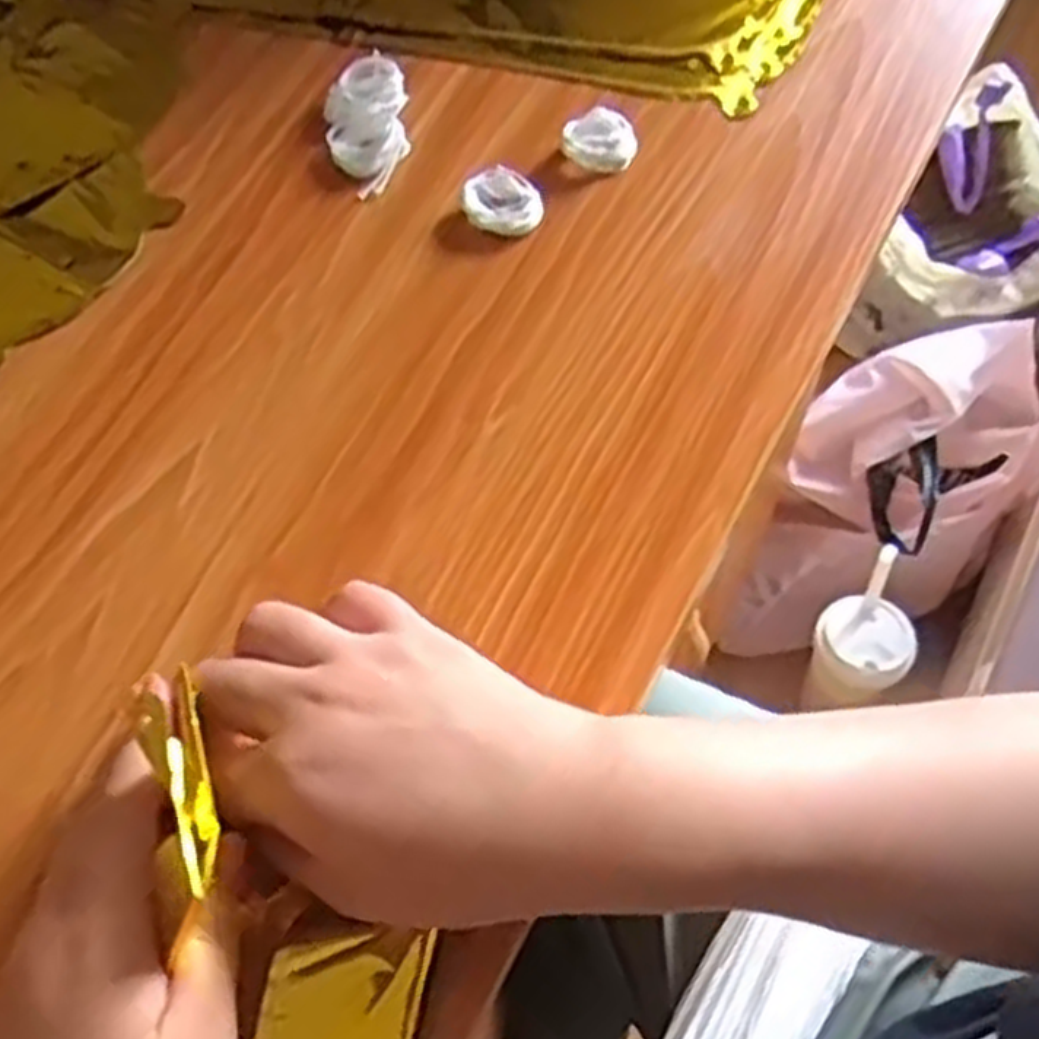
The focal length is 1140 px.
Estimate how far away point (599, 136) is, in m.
0.487
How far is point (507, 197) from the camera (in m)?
0.478
